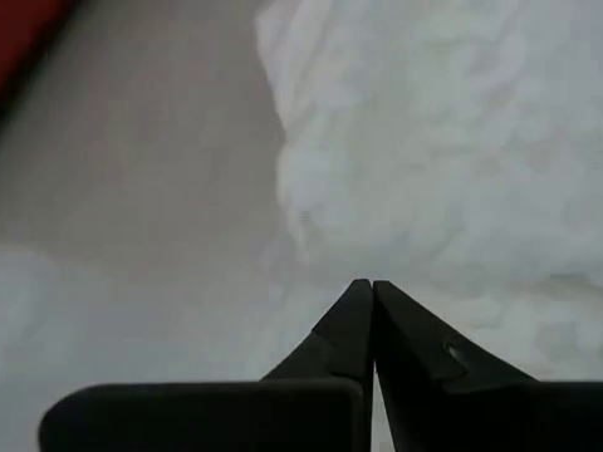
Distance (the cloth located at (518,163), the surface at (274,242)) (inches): 5
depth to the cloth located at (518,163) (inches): 8
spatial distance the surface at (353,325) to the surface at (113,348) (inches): 9
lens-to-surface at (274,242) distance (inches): 9
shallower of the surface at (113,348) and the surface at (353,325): surface at (353,325)
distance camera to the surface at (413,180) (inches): 9
